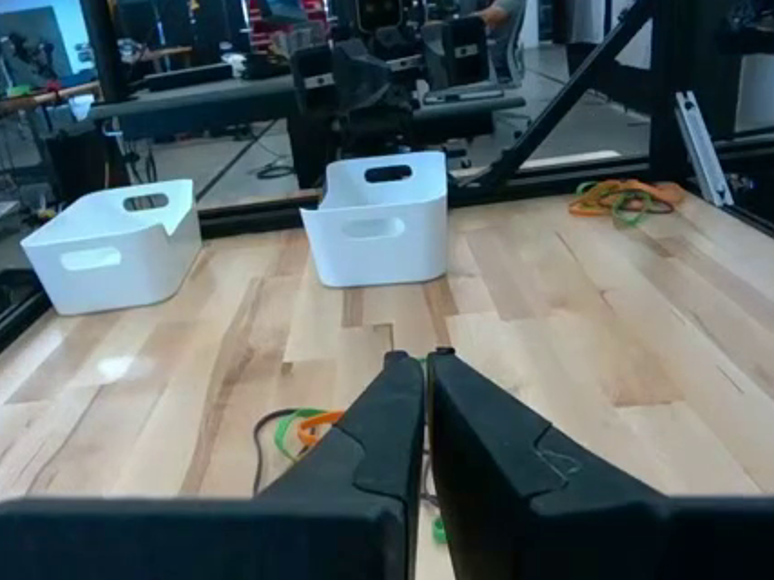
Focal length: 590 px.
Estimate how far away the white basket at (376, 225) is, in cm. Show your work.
Real size ≈ 12.5 cm
Edge pixels: (306, 225), (445, 215)
Size in the image = √((445 − 306)² + (225 − 215)²) = 139 px
Depth = focal length × real size / size in the image = 590 × 12.5 / 139 = 53.1 cm
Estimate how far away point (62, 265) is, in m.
0.564
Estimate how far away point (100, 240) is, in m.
0.551
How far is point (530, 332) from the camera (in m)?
0.452
